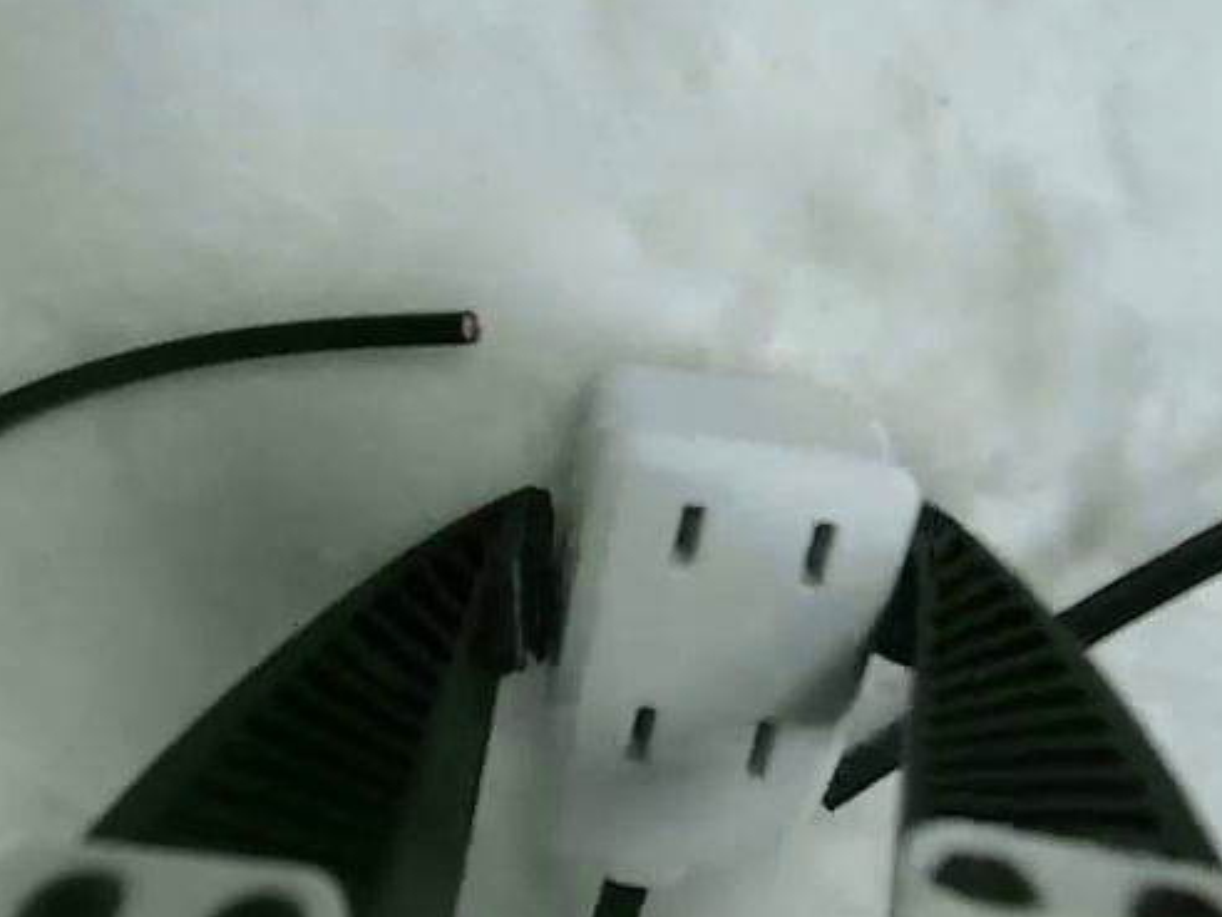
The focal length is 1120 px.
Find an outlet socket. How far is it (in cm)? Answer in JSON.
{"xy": [728, 662], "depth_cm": 11.7}
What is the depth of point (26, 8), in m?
0.112
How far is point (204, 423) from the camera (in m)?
0.129
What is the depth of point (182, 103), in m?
0.115
